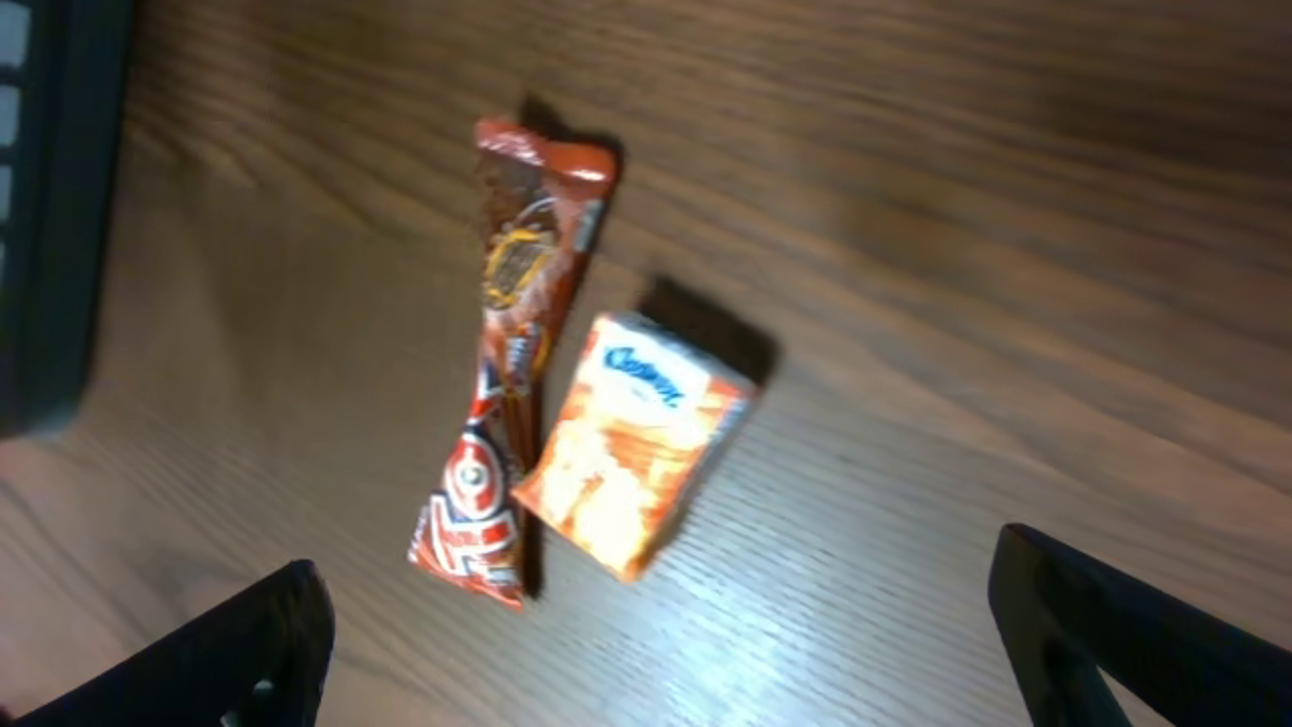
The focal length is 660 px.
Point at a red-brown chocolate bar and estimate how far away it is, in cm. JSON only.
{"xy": [509, 384], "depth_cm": 22.8}
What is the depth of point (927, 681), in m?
0.199
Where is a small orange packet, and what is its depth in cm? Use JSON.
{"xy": [630, 445], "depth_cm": 19.8}
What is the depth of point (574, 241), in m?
0.224
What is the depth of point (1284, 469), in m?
0.163
